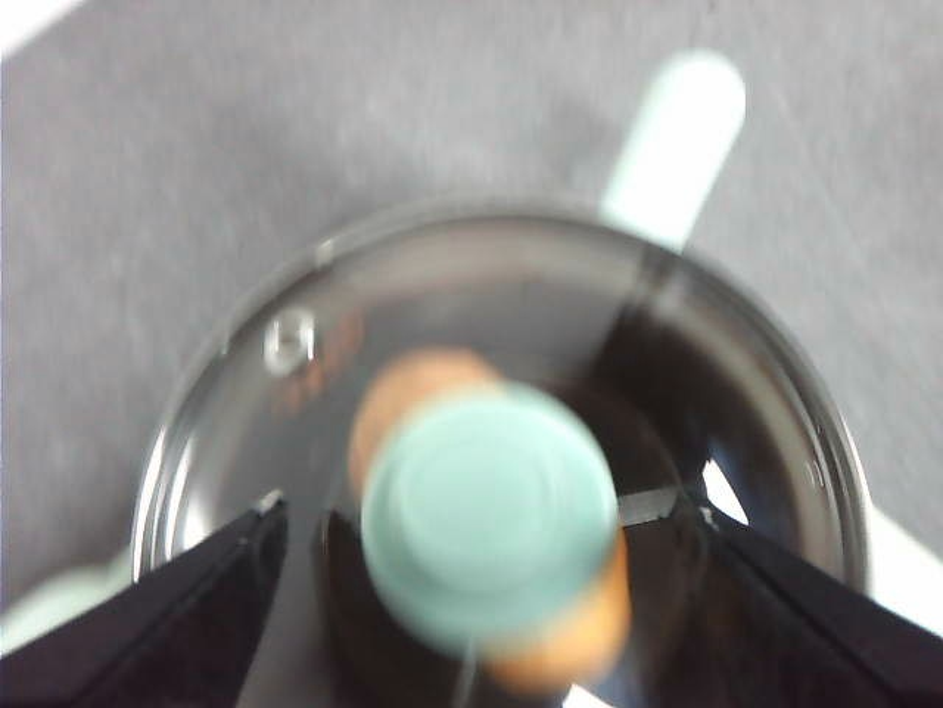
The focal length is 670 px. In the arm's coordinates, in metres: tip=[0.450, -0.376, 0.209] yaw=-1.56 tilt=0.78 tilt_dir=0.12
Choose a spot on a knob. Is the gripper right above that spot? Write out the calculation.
Knob: at (489, 511)
Spot straight below the gripper: (488, 515)
Error right in the picture ≈ 0.002 m
Error up in the picture ≈ -0.001 m
Picture right, in the arm's axes = (cos(yaw), sin(yaw)) = (cos(-1.56), sin(-1.56)) = (0.011, -1.000)
Picture up, in the arm's axes = (-sin(yaw), cos(yaw)) = (1.000, 0.011)
Move = error right × picture right + error up × picture up = 0.002 × (0.011, -1.000) + (-0.001) × (1.000, 0.011) = (-0.001, -0.002) m
Target = tip + move = (0.450, -0.376) + (-0.001, -0.002) = (0.449, -0.378) m
Distance to move = √((-0.001)² + (-0.002)²) = 0.002 m
Lined up (within 0.02 m)? 0.002 < 0.02, so yes
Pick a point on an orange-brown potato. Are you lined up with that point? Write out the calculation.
Orange-brown potato: at (420, 387)
Spot straight below the gripper: (488, 515)
Error right in the picture ≈ -0.021 m
Error up in the picture ≈ 0.039 m
Picture right, in the arm's axes = (cos(yaw), sin(yaw)) = (cos(-1.56), sin(-1.56)) = (0.011, -1.000)
Picture up, in the arm's axes = (-sin(yaw), cos(yaw)) = (1.000, 0.011)
Move = error right × picture right + error up × picture up = -0.021 × (0.011, -1.000) + 0.039 × (1.000, 0.011) = (0.039, 0.021) m
Target = tip + move = (0.450, -0.376) + (0.039, 0.021) = (0.489, -0.355) m
Distance to move = √(0.039² + 0.021²) = 0.044 m
Lined up (within 0.02 m)? 0.044 ≥ 0.02, so no
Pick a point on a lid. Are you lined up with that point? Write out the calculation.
Lid: at (485, 297)
Spot straight below the gripper: (488, 515)
Error right in the picture ≈ -0.003 m
Error up in the picture ≈ 0.064 m
Picture right, in the arm's axes = (cos(yaw), sin(yaw)) = (cos(-1.56), sin(-1.56)) = (0.011, -1.000)
Picture up, in the arm's axes = (-sin(yaw), cos(yaw)) = (1.000, 0.011)
Move = error right × picture right + error up × picture up = -0.003 × (0.011, -1.000) + 0.064 × (1.000, 0.011) = (0.064, 0.004) m
Target = tip + move = (0.450, -0.376) + (0.064, 0.004) = (0.514, -0.372) m
Distance to move = √(0.064² + 0.004²) = 0.064 m
Lined up (within 0.02 m)? 0.064 ≥ 0.02, so no
